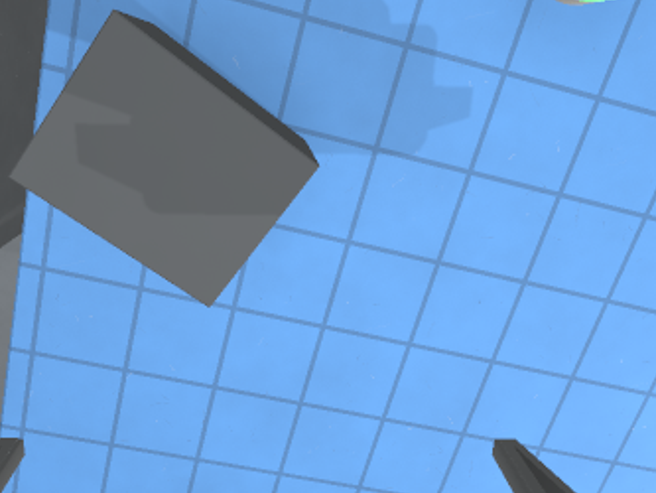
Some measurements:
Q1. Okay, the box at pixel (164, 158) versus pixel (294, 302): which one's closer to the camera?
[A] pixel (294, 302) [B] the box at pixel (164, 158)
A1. B

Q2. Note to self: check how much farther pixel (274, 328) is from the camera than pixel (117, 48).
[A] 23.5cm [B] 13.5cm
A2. B

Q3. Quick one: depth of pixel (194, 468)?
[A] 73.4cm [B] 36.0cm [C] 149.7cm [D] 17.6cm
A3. B

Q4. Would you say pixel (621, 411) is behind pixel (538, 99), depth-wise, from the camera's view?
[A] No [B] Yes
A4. B

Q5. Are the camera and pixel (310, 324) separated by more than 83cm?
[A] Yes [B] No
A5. B

